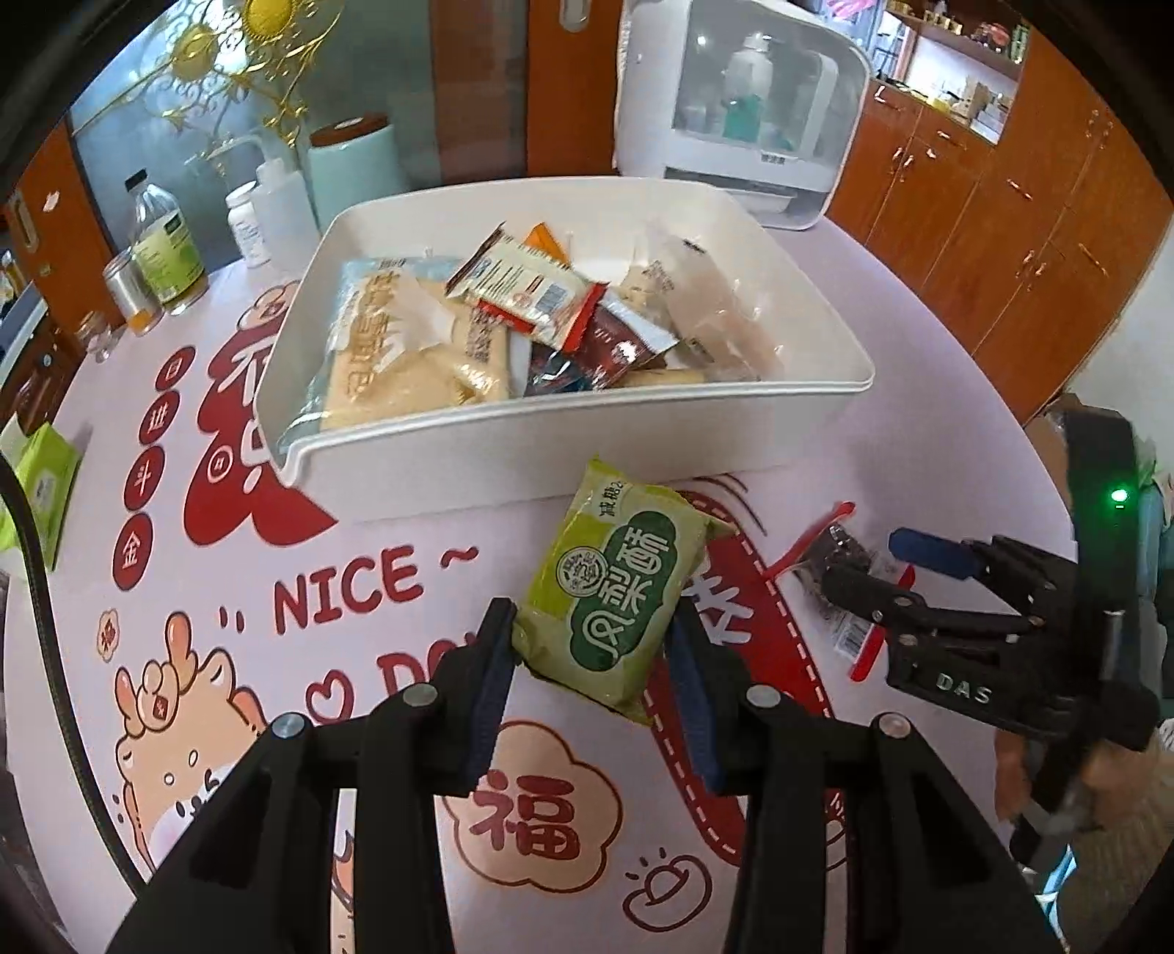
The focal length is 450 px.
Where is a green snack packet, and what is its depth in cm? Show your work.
Pixel: (616, 579)
Opposite edges: (572, 690), (660, 485)
Apparent span = √((660 − 572)² + (690 − 485)²) = 223 px
True span ≈ 5.8 cm
Depth = focal length × true span / apparent span = 450 × 5.8 / 223 = 11.7 cm
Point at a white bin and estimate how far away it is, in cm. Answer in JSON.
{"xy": [571, 421], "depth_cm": 18.0}
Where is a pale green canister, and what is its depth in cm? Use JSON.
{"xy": [351, 169], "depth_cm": 30.9}
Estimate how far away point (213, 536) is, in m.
0.22
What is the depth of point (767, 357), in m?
0.28
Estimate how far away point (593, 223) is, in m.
0.32
